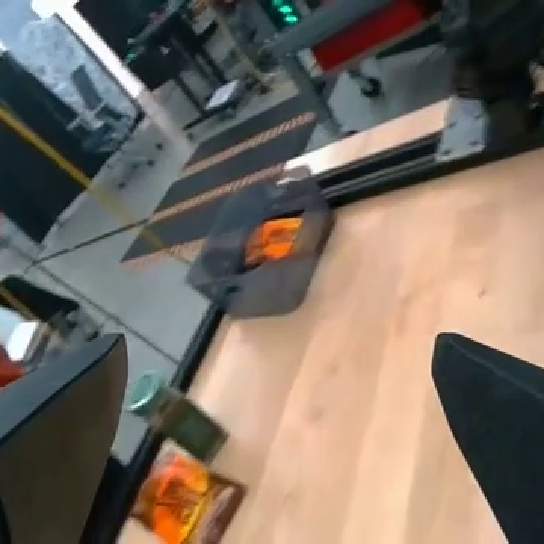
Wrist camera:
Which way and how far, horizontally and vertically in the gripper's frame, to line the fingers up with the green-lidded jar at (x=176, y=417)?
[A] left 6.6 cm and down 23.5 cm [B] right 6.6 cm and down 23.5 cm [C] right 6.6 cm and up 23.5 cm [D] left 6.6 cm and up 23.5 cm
[A]
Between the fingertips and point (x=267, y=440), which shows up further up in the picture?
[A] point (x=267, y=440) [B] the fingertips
[B]
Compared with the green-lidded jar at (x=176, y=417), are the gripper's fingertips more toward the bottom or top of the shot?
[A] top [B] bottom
[A]
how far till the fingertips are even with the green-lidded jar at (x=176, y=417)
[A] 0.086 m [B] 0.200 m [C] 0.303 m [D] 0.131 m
[C]
